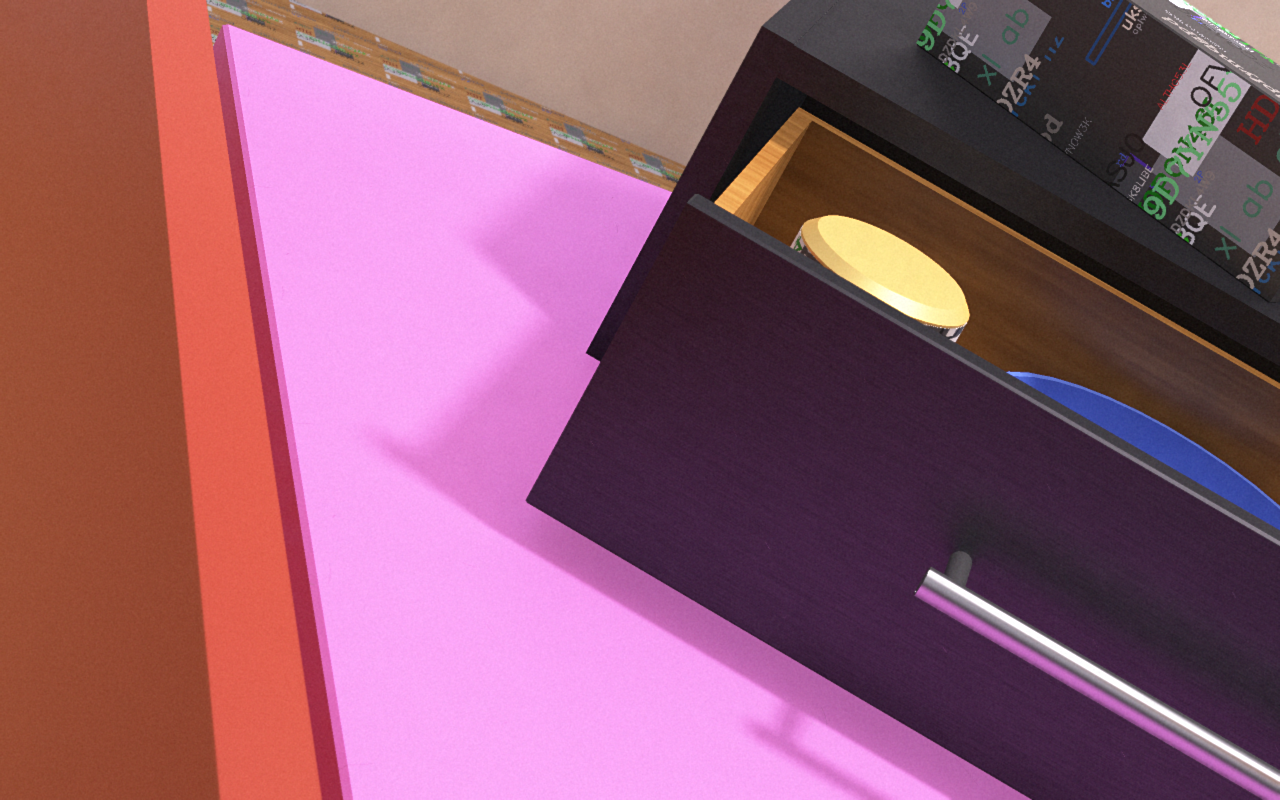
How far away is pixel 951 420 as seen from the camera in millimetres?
810

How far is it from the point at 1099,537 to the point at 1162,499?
0.080 feet

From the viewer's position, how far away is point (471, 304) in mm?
1018

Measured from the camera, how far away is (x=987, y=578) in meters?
0.824

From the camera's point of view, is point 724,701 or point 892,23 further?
point 892,23

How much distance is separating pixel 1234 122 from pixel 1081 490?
0.790ft

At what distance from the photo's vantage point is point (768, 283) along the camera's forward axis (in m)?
0.810

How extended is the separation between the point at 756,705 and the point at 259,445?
338 millimetres

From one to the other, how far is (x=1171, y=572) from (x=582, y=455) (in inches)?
7.89

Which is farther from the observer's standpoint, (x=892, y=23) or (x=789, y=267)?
(x=892, y=23)

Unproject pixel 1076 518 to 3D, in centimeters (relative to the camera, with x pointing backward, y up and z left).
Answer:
(-81.0, -3.9, -14.3)

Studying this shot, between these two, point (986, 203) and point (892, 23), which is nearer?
point (892, 23)

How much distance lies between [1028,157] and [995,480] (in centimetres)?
22.2

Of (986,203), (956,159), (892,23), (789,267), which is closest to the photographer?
(789,267)

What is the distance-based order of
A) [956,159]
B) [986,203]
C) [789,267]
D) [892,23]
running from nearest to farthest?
1. [789,267]
2. [956,159]
3. [892,23]
4. [986,203]

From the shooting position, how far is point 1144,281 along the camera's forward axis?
38.01 inches

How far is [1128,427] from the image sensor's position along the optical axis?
3.386 feet

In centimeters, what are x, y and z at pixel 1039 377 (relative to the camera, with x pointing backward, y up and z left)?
(-100.9, 0.9, -16.3)

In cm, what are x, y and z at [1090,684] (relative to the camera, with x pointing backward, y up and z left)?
(-78.9, -9.1, -14.4)

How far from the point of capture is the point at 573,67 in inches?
165.90

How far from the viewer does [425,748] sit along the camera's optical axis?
0.730 meters

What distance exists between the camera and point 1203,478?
1029mm

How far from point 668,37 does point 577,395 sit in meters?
3.275
